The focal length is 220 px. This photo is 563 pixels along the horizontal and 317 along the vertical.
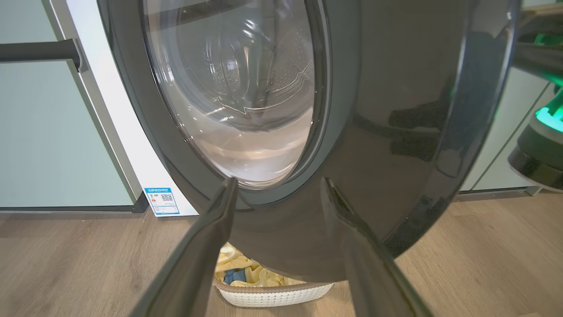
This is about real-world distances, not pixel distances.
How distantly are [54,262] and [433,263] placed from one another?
101.1 centimetres

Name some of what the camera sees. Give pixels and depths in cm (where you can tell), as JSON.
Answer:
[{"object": "glass", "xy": [237, 88]}, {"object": "basket", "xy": [272, 295], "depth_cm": 39.5}]

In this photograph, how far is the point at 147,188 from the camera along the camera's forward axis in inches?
21.73

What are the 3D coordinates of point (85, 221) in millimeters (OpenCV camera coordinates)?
(-594, 210, 633)

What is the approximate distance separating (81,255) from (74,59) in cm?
50.3

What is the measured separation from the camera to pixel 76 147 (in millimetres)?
458

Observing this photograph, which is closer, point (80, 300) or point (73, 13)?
point (73, 13)

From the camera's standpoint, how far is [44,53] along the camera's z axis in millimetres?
343

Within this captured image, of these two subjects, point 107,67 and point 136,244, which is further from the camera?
point 136,244

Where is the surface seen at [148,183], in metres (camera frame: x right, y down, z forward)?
(-0.335, 0.079, 0.543)

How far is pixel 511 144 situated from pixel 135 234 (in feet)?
3.710

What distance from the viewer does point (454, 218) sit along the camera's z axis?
0.724m

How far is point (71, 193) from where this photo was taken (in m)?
0.535

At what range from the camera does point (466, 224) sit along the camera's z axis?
0.705 metres

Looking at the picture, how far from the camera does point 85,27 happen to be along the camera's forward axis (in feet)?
1.084

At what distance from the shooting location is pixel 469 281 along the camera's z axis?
54.0cm

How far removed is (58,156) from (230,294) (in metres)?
0.485

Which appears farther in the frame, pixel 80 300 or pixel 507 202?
pixel 507 202
